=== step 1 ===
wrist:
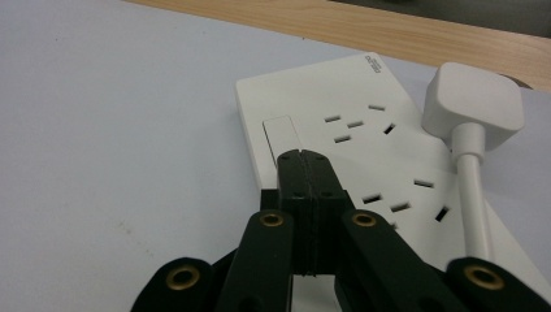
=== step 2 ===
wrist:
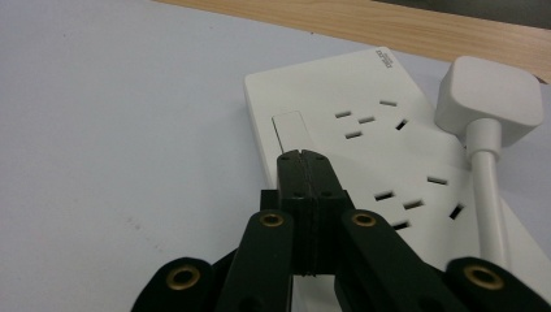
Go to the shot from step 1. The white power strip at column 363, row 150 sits 12.6 centimetres from the camera.
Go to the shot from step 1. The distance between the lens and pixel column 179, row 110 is 18.0 centimetres.
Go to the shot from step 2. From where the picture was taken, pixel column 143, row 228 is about 13.6 centimetres away.
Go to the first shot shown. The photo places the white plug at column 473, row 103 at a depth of 12.0 centimetres.
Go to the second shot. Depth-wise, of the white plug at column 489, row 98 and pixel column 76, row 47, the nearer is the white plug at column 489, row 98.
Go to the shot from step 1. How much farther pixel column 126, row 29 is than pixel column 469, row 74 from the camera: 10.4 centimetres.
